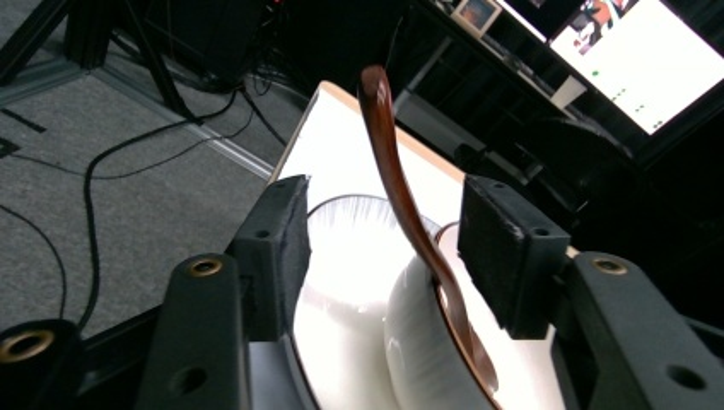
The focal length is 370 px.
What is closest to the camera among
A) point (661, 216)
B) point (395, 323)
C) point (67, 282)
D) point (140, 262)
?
point (395, 323)

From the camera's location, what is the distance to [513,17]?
1.507 metres

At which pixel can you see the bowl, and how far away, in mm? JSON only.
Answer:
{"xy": [417, 340], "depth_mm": 132}

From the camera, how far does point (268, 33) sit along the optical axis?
1823 mm

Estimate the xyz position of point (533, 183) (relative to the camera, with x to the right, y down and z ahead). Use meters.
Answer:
(0.947, -0.120, 2.040)

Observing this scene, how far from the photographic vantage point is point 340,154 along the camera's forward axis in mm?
319

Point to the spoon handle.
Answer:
(397, 180)

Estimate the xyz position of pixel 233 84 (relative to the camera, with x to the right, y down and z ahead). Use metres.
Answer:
(-0.526, -0.493, 1.508)

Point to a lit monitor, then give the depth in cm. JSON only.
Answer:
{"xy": [648, 58], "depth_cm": 150.1}

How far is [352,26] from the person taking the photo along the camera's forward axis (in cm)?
159.1

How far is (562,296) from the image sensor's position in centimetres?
7.7

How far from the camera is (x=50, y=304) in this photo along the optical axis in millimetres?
681

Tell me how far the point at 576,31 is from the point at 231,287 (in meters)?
1.831

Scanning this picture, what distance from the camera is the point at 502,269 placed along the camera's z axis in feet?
0.292

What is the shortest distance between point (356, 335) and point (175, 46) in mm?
1508

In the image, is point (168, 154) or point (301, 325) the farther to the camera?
point (168, 154)

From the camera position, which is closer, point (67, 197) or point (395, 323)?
point (395, 323)

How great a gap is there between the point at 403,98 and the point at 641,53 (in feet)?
3.196

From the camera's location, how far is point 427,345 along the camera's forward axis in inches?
4.99

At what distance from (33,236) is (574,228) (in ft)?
5.186
